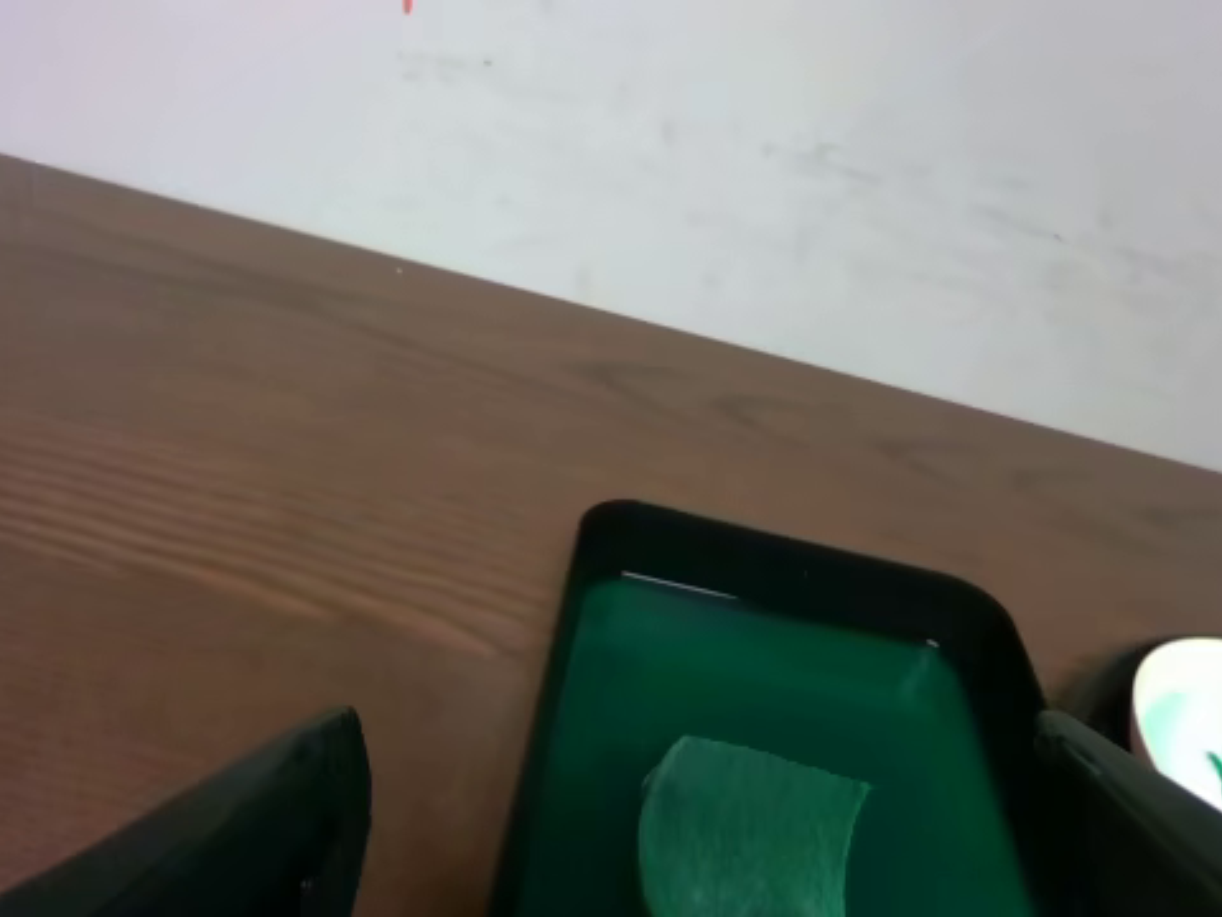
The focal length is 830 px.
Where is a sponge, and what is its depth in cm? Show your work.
Pixel: (749, 829)
Endpoints: (640, 820), (848, 855)
Apparent size = √((848 − 640)² + (855 − 820)²) = 211 px
Physical size ≈ 6.3 cm
Distance = focal length × physical size ÷ apparent size = 830 × 6.3 ÷ 211 = 24.8 cm
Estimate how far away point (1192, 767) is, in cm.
34.9
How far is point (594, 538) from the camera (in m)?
0.357
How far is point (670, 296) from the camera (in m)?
0.594
